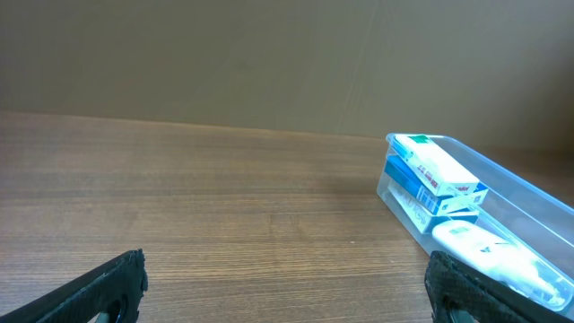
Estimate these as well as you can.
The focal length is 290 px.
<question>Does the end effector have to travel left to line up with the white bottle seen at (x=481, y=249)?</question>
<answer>Nope</answer>
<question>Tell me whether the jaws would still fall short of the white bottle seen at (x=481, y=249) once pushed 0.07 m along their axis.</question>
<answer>Yep</answer>
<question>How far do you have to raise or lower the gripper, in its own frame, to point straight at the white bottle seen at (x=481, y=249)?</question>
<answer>0.149 m down</answer>
